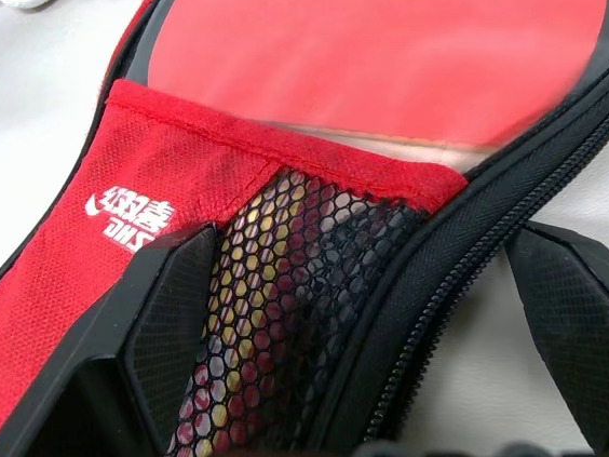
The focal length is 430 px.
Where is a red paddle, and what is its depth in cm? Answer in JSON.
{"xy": [386, 35], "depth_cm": 12.0}
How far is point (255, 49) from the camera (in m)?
0.135
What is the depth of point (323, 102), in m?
0.118
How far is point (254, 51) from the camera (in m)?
0.135
